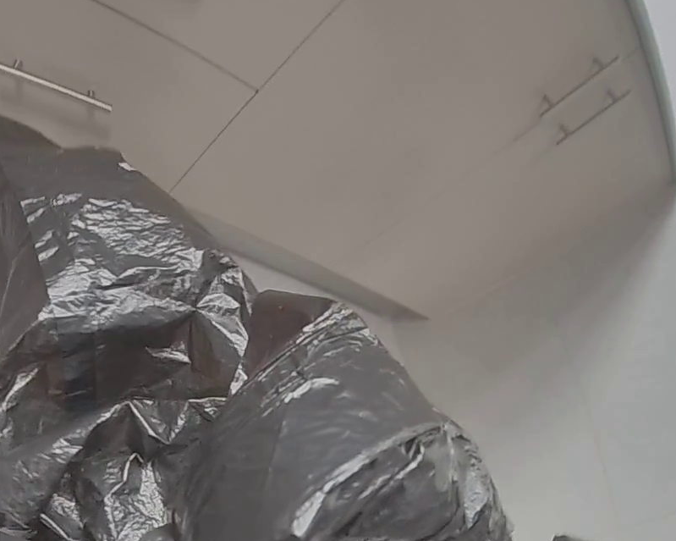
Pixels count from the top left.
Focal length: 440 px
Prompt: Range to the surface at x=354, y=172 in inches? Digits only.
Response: 27.2

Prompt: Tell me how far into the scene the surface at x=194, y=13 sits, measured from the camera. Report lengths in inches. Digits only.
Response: 16.7

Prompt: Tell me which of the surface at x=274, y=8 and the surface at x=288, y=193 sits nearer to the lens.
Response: surface at x=274, y=8

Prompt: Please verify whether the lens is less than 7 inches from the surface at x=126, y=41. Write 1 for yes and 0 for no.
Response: 0

